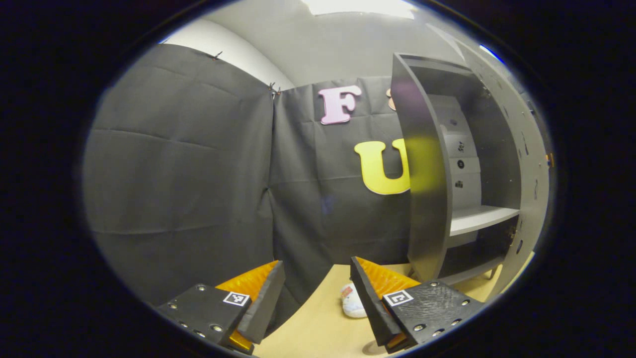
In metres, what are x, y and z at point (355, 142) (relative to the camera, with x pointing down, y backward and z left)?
(-0.236, -0.848, -0.216)

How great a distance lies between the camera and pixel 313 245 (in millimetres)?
853

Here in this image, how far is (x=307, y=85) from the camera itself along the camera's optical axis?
3.372ft

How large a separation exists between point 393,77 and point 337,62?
2.003 meters

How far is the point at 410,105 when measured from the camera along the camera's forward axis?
42.0cm

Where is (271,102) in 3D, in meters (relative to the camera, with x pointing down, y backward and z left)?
(-0.704, -1.097, 0.364)

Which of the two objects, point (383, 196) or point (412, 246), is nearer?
point (412, 246)

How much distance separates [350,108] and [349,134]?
221 mm

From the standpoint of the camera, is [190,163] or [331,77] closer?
[190,163]

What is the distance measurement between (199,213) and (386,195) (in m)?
0.869

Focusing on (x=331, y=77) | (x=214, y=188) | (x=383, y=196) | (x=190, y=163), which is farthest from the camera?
(x=331, y=77)

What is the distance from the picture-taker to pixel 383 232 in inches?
28.47

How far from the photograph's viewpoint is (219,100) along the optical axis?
647 millimetres

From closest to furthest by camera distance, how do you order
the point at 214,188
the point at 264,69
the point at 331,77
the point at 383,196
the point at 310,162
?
1. the point at 214,188
2. the point at 383,196
3. the point at 310,162
4. the point at 264,69
5. the point at 331,77

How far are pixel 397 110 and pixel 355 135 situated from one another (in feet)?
1.011

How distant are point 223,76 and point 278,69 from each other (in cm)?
181.0

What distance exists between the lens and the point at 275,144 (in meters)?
0.989

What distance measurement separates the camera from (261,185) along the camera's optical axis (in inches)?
35.09

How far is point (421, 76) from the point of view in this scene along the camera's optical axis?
402 mm

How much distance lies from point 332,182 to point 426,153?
53.3 cm

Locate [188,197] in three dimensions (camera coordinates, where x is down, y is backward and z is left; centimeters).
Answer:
(7.7, -47.7, 51.5)

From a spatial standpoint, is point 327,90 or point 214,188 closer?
point 214,188

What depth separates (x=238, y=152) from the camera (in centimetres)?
77.1
